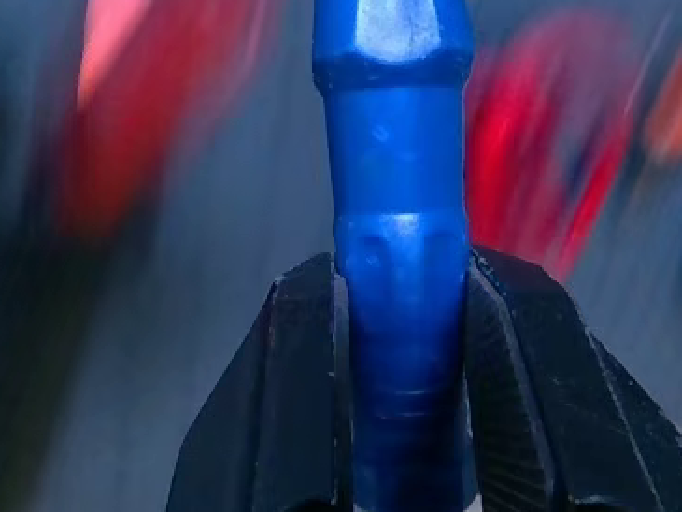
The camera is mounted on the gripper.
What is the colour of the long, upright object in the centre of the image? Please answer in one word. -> Blue
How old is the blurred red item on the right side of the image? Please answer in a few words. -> Its age cannot be determined.
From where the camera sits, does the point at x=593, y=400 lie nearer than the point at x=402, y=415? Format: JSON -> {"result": true}
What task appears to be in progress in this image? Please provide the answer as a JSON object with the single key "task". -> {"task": "gripping an elongated object between two jaws"}
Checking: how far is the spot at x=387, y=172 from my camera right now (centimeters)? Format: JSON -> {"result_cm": 9.3}
